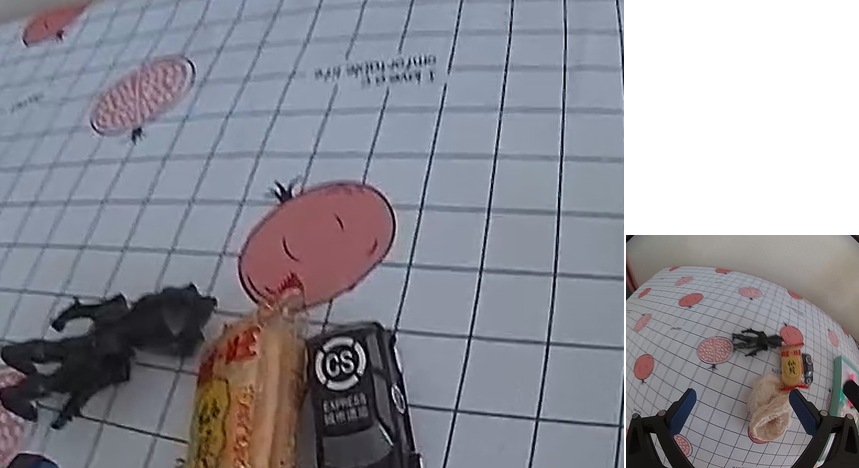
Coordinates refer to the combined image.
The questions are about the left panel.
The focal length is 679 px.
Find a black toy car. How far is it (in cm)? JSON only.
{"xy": [365, 423], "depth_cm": 21.3}
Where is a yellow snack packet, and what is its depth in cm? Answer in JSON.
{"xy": [247, 423], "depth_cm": 21.3}
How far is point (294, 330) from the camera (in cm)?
24.2
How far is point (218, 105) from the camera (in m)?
0.37
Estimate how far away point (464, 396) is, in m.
0.24
